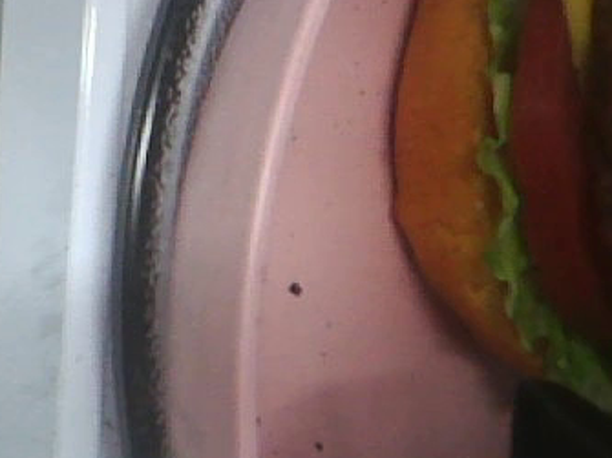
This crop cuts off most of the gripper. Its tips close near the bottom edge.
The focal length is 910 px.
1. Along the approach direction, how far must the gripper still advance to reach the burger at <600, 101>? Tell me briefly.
Around 4.7 cm forward.
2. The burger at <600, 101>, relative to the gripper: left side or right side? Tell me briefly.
My answer: right.
